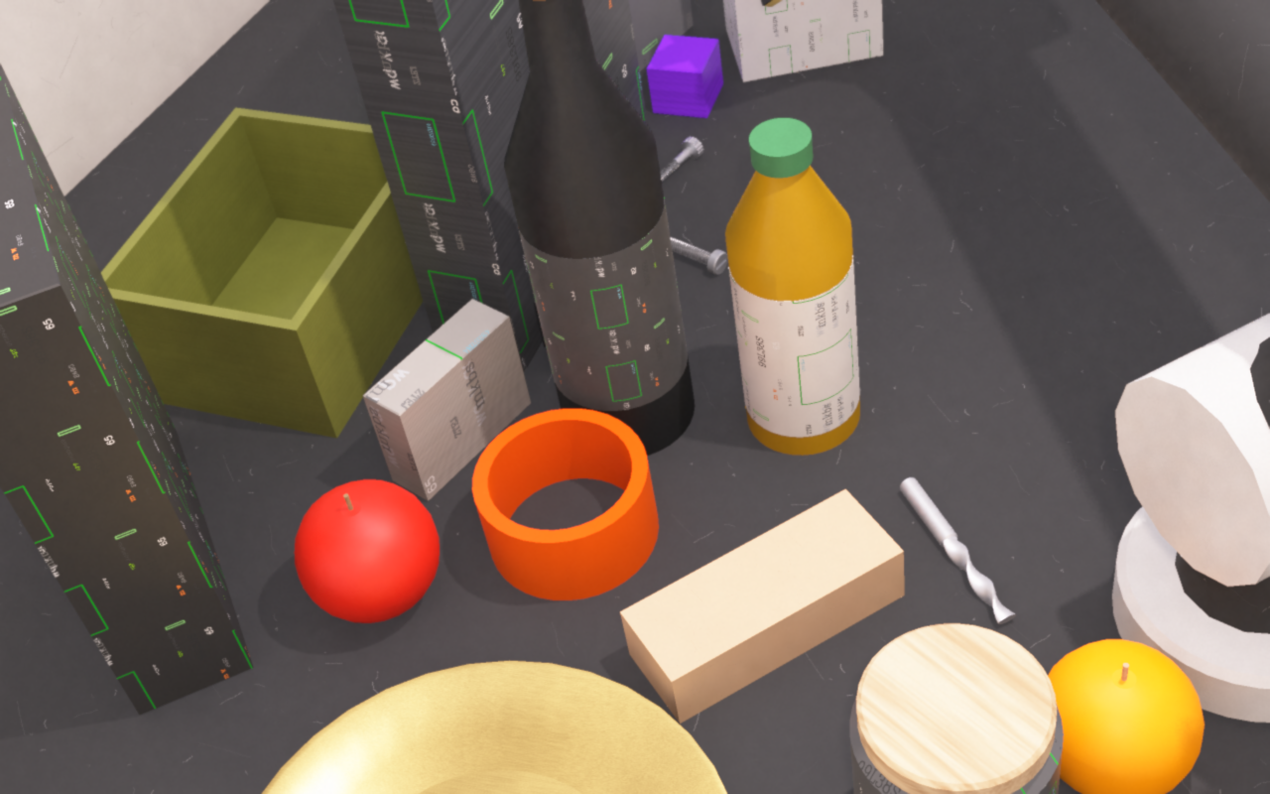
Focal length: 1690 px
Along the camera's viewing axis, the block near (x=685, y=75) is 112.6 centimetres out.
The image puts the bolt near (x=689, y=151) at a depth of 111.1 centimetres.
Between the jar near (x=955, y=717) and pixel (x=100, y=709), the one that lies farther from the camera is pixel (x=100, y=709).
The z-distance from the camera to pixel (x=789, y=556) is 83.5 centimetres.
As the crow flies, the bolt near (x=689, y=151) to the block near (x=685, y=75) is 5.5 centimetres.
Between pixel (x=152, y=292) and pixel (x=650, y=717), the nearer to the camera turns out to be pixel (x=650, y=717).
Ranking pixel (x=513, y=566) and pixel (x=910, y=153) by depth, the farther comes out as pixel (x=910, y=153).
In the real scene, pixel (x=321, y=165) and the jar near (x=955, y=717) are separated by 58.3 centimetres, point to point.
